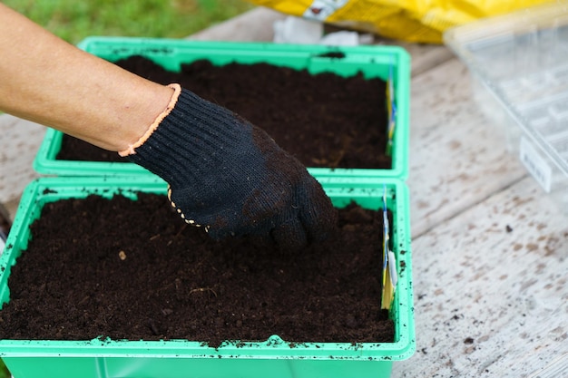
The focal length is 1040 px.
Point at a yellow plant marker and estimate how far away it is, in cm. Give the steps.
Position in the image: (387, 261)
Edge pixels: (385, 186), (389, 308)
Apparent span = √((389 - 385)² + (308 - 186)²) = 122 px
True span ≈ 10.5 cm
Distance from the camera = focal length · true span / apparent span = 1040 · 10.5 / 122 = 89.5 cm
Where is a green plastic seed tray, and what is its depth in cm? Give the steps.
Position in the image: (249, 56)
Edge pixels: (47, 132), (409, 81)
Apparent span = √((409 - 47)² + (132 - 81)²) = 366 px
True span ≈ 39.5 cm
Distance from the camera = focal length · true span / apparent span = 1040 · 39.5 / 366 = 112.2 cm
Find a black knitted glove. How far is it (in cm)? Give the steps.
Position in the image: (231, 175)
Edge pixels: (151, 126), (328, 233)
Apparent span = √((328 - 151)² + (233 - 126)²) = 207 px
True span ≈ 16.8 cm
Distance from the camera = focal length · true span / apparent span = 1040 · 16.8 / 207 = 84.4 cm
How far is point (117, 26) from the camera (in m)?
1.445
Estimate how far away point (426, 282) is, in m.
0.967
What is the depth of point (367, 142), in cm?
106.0
